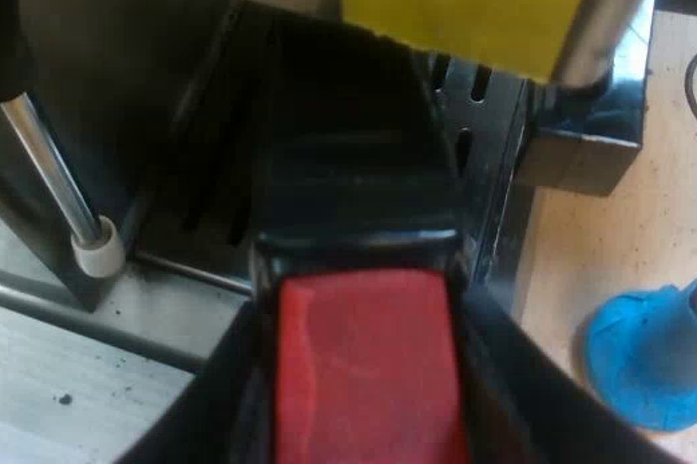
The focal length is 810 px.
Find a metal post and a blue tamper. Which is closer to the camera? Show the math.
Metal post: pixel (56, 167), depth ~ 19.2 cm
Blue tamper: pixel (664, 352), depth ~ 26.5 cm
Comparison: 19.2 < 26.5
Closer: metal post
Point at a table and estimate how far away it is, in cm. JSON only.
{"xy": [604, 249], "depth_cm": 32.7}
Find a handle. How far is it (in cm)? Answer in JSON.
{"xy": [367, 352], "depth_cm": 8.5}
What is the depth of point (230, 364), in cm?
9.3
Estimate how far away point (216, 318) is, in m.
0.26
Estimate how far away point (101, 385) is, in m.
0.25
